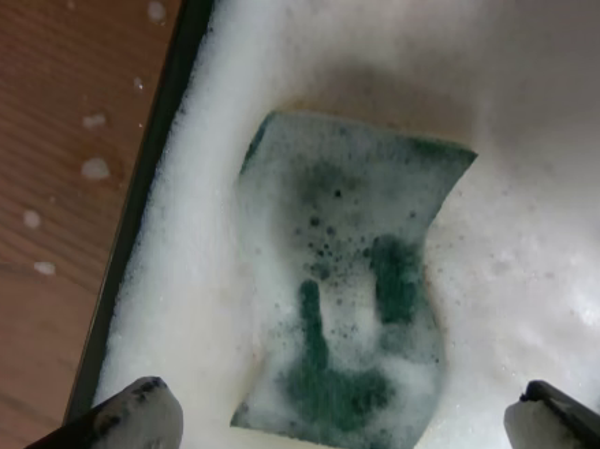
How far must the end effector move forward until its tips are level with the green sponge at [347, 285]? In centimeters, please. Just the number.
6.7
